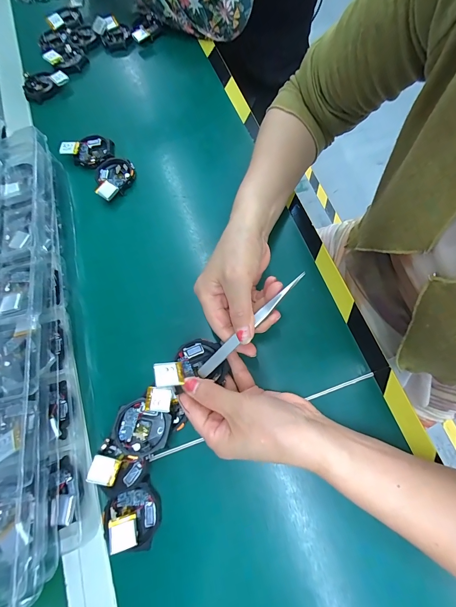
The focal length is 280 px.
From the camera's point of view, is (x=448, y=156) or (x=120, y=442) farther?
(x=120, y=442)

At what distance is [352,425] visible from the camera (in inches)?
9.82

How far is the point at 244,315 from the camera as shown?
0.231 m

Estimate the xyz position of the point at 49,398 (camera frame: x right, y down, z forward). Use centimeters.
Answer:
(-17.6, 9.4, 27.2)

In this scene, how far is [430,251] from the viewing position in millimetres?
220

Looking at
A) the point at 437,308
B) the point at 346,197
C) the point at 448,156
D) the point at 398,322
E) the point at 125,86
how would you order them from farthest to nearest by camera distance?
the point at 346,197 > the point at 125,86 > the point at 398,322 > the point at 437,308 > the point at 448,156

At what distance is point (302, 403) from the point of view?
226 millimetres

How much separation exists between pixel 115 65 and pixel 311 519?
0.638m

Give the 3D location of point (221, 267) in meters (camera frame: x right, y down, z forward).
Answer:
(-0.005, -0.030, 0.234)

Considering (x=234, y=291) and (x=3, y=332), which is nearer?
(x=234, y=291)

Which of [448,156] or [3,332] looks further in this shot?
[3,332]

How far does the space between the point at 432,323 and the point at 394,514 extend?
6.07 inches

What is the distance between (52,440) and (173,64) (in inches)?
21.43

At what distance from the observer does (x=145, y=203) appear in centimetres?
35.5

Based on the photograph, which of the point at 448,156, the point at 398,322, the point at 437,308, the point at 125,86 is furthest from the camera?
the point at 125,86

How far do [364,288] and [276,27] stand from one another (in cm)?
54.4

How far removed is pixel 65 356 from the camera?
288 millimetres

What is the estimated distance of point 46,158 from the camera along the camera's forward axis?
1.097 feet

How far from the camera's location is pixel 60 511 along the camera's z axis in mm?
237

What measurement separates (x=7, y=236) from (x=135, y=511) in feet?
1.060

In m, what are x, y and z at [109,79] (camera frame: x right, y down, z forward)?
(-0.184, -0.348, 0.429)

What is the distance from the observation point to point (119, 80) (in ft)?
1.404

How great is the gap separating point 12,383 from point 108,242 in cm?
18.2
